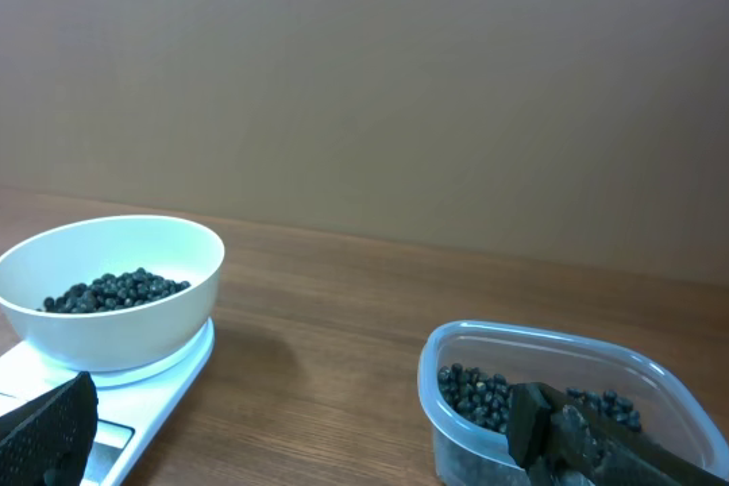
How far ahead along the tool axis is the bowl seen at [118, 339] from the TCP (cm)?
16
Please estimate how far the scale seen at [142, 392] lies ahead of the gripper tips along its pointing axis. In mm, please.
170
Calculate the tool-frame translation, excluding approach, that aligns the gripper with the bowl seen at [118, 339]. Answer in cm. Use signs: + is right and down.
-12, 10
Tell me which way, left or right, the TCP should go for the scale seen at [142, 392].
left
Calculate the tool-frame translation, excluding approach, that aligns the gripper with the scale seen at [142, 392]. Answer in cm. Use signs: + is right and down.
-12, 16
